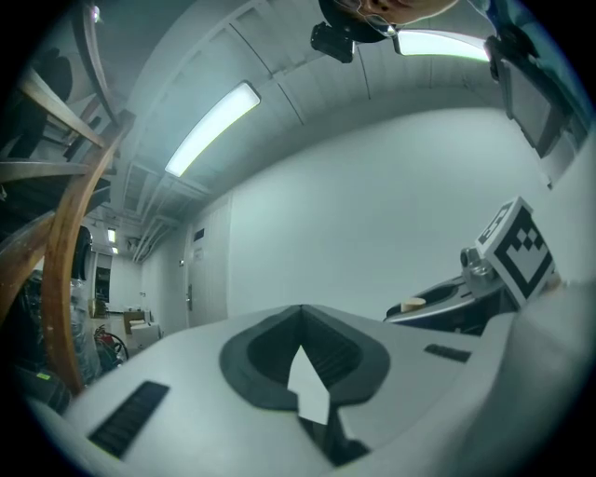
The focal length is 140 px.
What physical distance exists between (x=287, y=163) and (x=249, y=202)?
431mm

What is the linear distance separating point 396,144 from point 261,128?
1069 millimetres

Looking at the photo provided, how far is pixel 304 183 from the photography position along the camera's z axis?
2.915 feet

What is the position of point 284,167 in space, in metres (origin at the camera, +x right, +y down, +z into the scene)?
(-0.105, -0.525, 1.003)

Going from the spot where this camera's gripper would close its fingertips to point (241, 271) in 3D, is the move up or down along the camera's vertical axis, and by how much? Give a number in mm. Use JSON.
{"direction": "down", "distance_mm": 201}

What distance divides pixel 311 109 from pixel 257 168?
2.280 ft

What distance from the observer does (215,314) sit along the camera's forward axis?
0.990 metres

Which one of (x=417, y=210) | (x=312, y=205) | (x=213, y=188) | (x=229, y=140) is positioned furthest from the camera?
(x=213, y=188)

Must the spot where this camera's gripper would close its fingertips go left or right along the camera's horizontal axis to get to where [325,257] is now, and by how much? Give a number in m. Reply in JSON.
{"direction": "right", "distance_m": 0.133}

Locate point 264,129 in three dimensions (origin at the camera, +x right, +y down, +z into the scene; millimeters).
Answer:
(-294, -947, 1048)

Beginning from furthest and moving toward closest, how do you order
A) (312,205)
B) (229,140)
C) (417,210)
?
1. (229,140)
2. (312,205)
3. (417,210)

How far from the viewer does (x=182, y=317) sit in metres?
1.231

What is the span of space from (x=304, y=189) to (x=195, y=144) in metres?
0.897

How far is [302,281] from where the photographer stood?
74.2 centimetres

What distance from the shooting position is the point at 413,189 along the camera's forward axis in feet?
1.935

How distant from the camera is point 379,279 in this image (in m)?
0.579

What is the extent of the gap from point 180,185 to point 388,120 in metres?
1.989

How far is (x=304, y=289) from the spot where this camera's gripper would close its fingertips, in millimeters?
658

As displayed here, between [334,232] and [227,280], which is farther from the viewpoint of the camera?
[227,280]

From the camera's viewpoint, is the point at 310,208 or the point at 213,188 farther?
the point at 213,188

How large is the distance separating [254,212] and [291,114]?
0.898 metres

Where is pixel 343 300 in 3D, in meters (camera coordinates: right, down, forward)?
(0.216, 0.312, 0.628)

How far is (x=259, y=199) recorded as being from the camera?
103.7 cm

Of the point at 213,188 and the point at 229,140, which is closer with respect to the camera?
the point at 229,140

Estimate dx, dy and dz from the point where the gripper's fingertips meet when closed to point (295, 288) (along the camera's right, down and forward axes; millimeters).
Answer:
(-23, 236, 639)

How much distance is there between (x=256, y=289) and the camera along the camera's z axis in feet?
2.819

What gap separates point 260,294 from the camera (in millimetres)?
837
